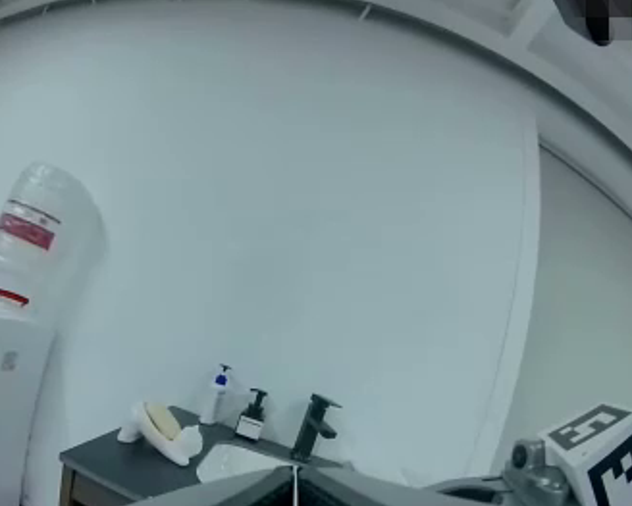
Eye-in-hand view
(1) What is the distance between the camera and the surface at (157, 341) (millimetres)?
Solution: It's roughly 776mm from the lens.
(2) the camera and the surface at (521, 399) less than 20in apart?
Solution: no
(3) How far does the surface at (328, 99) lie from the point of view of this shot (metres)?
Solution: It's about 1.171m away.
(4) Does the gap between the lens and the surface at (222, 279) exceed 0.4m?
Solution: yes
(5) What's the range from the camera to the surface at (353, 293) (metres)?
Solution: Roughly 0.888m from the viewpoint.
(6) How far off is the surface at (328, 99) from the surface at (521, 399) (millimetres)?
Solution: The distance is about 1434mm.
